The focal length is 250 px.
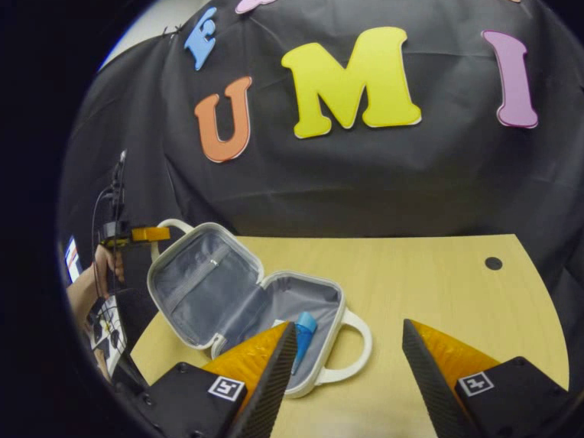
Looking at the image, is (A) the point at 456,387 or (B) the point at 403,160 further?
(B) the point at 403,160

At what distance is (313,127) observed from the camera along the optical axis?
2.254 ft

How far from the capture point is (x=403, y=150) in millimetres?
616

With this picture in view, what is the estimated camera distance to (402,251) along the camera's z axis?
0.669 metres

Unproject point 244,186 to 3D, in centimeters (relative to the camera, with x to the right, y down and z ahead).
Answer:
(-16.4, -12.5, 83.7)

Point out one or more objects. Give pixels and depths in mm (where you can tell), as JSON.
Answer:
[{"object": "blue bottle", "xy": [304, 328]}, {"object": "wooden table", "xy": [454, 305], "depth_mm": 435}, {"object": "small white suitcase", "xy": [200, 288]}]

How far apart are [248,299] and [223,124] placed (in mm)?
615

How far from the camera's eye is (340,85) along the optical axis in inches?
23.80

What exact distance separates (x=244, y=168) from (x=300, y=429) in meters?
0.803

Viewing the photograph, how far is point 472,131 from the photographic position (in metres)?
0.498

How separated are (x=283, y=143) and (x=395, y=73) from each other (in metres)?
0.397

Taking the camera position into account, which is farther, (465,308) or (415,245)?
(415,245)

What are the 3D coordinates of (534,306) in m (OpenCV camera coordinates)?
(0.526, 0.211, 0.323)

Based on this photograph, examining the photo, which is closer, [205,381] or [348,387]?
[205,381]

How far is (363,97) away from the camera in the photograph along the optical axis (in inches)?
23.26

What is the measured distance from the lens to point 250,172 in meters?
0.799

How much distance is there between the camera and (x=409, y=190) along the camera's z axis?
0.659 metres

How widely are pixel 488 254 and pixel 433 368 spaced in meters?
0.667
